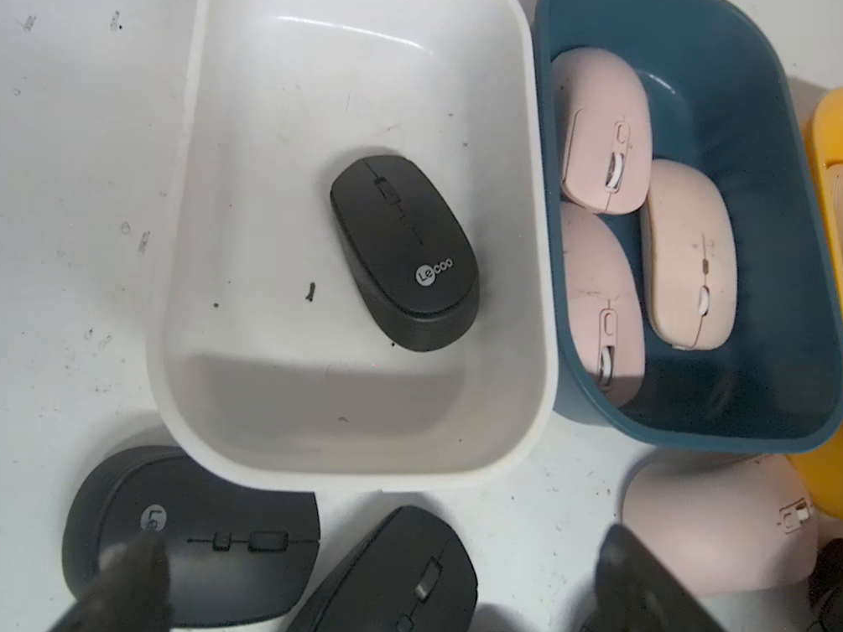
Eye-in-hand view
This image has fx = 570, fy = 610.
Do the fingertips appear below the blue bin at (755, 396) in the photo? Yes.
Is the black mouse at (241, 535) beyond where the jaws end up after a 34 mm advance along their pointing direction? yes
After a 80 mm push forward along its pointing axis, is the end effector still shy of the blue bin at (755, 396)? yes
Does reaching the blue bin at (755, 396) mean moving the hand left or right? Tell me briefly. Right, that's it.
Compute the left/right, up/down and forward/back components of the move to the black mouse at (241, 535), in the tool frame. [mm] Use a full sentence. Go 54 mm to the left, 111 mm down and 85 mm forward.
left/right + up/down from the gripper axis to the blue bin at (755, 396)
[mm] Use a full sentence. The gripper should go 206 mm to the right and 126 mm down.
